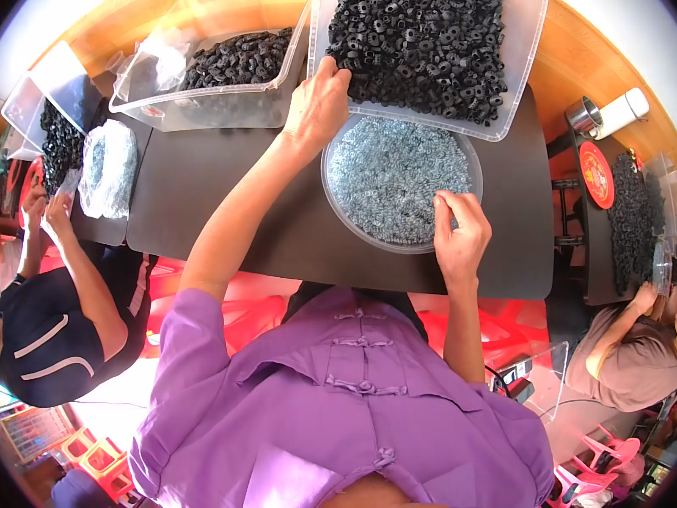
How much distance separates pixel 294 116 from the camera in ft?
0.860

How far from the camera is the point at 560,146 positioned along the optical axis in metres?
0.437

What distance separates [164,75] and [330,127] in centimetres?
44.1

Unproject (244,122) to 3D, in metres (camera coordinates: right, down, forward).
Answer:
(-0.154, -0.212, 0.362)

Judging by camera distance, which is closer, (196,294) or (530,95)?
(196,294)

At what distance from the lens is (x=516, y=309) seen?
0.920m

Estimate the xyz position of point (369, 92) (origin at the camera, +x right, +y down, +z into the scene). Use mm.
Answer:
(43, -223, 307)

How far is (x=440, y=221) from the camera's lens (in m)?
0.300

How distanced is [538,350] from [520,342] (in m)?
0.080

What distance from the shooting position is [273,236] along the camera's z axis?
423mm

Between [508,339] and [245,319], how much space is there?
90.5cm

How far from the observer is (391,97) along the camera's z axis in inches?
12.30

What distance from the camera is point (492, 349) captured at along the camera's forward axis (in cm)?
68.6

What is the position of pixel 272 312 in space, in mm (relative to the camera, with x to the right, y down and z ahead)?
(-248, 221, 937)

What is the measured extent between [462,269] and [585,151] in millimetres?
550

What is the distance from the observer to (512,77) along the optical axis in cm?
24.6

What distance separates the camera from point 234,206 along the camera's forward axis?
0.267 metres

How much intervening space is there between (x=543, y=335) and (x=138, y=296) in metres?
1.336

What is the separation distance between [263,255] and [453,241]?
306mm
